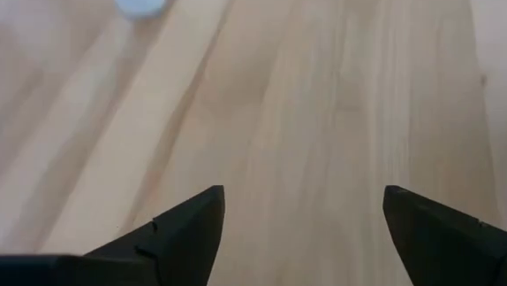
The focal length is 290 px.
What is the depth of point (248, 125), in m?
0.181
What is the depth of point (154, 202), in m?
0.161
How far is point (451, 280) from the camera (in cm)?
7.1
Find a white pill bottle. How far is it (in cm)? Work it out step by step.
Position in the image: (141, 0)
Edge pixels: (116, 2), (165, 2)
Span in pixels = 165 - 116 = 49 px
Physical span: about 3.7 cm
Distance from the camera = focal length * physical span / span in pixels = 290 * 3.7 / 49 = 21.9 cm
